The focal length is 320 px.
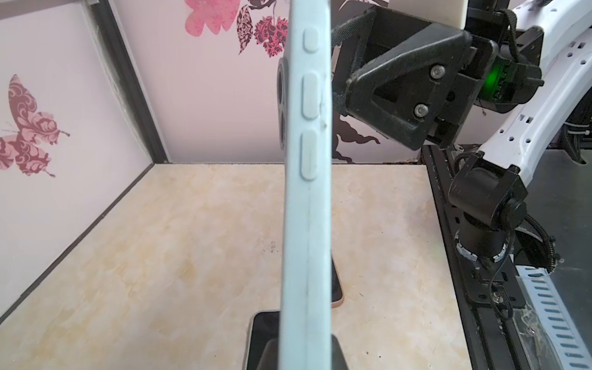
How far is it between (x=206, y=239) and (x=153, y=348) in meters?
0.200

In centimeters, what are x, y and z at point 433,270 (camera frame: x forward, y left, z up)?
(48.7, -21.1, -12.2)

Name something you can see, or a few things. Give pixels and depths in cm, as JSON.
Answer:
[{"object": "phone case", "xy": [306, 226], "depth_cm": 6.7}]

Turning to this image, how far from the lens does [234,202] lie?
690 millimetres

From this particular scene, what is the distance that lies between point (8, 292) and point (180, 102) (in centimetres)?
51.1

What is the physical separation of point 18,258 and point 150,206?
238 millimetres

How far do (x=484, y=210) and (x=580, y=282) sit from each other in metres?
0.181

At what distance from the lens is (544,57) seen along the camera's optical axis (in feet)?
0.992

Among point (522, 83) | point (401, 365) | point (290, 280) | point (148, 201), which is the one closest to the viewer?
point (290, 280)

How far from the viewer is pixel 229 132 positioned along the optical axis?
0.854 meters

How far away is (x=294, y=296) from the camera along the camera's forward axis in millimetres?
64

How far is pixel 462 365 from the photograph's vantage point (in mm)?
380

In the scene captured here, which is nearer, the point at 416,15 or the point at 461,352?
the point at 416,15

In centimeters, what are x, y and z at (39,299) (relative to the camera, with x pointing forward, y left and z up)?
(54.8, 43.9, -18.2)

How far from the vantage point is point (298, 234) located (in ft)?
0.220

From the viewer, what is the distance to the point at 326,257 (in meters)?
0.066

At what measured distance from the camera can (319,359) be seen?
0.201 feet

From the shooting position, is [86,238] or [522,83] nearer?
[522,83]
